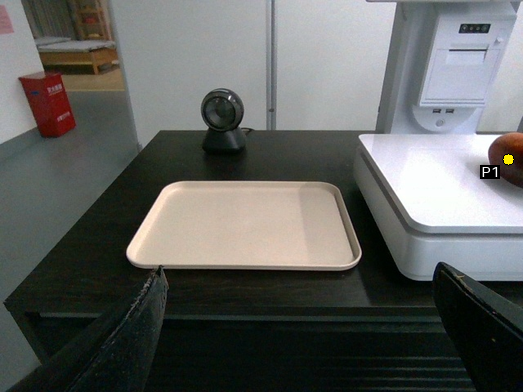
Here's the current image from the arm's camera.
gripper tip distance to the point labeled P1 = 0.422 m
